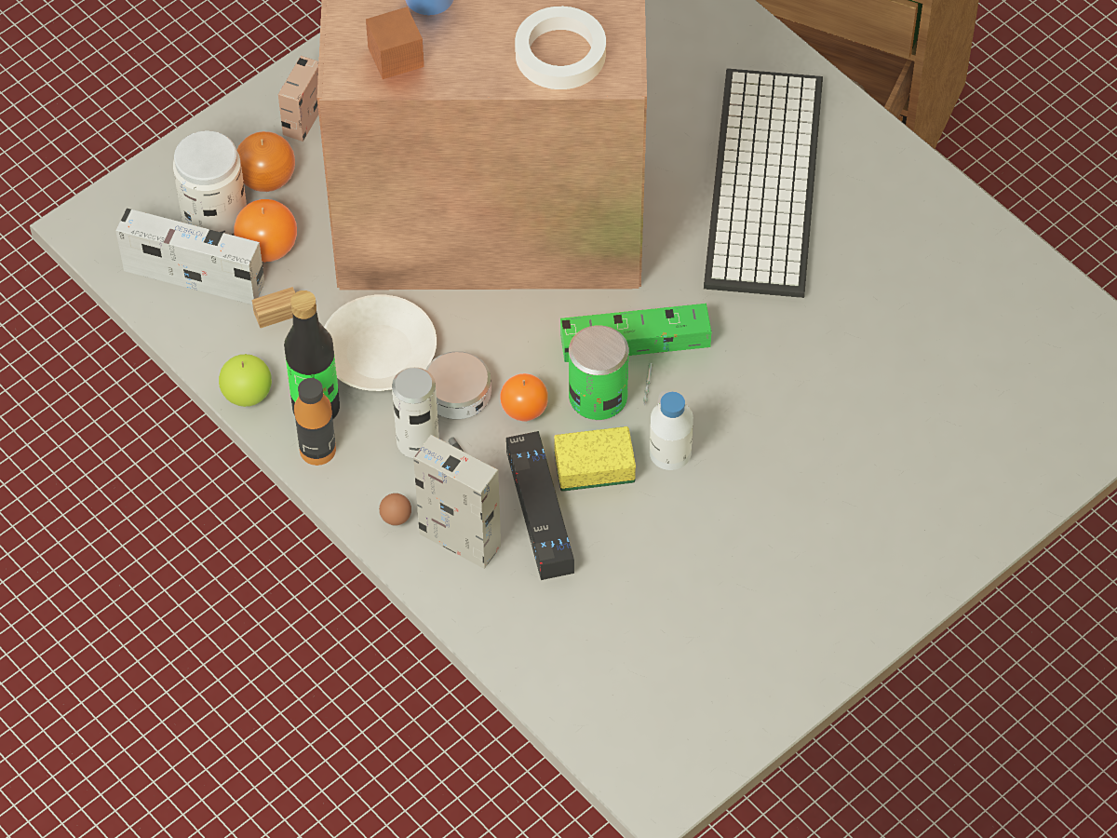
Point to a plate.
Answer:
(380, 340)

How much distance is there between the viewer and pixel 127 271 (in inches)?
163.62

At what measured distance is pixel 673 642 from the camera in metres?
3.859

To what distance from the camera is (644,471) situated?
399.0 cm

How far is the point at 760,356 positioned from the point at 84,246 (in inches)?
35.02

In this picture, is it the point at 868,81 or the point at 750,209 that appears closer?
the point at 750,209

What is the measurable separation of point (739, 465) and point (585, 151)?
43.8 cm

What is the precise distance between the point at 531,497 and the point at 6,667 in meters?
1.251

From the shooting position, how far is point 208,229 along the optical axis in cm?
408.3

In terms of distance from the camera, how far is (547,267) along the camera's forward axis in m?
4.101

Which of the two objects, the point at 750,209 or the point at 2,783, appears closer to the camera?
the point at 750,209

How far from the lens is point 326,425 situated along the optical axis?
3.933 m

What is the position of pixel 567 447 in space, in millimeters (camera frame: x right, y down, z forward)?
(11, 35, 3964)

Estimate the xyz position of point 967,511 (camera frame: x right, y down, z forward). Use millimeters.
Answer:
(503, 114, 3957)

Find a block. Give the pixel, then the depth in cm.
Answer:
(273, 307), 409.1 cm

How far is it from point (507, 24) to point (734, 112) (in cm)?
50.1

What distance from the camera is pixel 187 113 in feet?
17.802

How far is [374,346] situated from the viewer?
408.8 centimetres

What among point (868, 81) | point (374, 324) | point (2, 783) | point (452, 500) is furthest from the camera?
point (868, 81)
